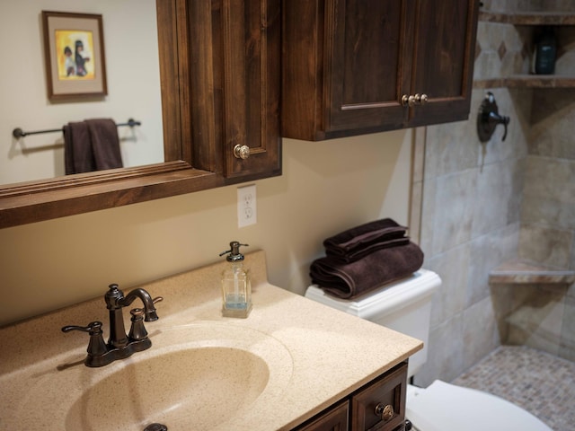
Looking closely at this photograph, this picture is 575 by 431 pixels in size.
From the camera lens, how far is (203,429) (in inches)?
50.3

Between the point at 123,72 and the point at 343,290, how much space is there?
2.92 feet

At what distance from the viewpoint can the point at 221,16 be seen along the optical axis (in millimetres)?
1369

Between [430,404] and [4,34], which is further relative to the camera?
[430,404]

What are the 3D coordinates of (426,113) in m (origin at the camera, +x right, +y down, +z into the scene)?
(0.42, -0.31, 1.79)

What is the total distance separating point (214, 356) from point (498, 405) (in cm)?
109

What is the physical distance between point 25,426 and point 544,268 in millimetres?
2511

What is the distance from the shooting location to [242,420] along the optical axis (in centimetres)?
113

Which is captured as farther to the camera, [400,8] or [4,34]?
[400,8]

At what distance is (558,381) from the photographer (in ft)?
9.19

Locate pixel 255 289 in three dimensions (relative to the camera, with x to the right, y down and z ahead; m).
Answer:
(-0.09, 0.22, 1.74)

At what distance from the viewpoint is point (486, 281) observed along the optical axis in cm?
286

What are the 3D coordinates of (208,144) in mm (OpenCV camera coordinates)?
(-191, -173, 1442)

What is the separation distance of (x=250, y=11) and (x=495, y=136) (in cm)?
163

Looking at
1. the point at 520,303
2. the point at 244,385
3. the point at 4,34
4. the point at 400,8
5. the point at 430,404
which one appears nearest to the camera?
the point at 4,34

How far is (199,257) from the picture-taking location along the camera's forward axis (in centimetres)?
164

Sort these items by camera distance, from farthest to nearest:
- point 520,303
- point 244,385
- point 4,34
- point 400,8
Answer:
point 520,303 > point 400,8 > point 244,385 > point 4,34

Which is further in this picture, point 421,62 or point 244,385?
point 421,62

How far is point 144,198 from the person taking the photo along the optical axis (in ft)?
4.38

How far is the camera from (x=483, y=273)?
2.83 meters

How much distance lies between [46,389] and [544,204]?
8.10 ft

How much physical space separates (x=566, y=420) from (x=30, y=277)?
2.24 m

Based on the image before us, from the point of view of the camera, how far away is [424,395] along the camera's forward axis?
2031 mm
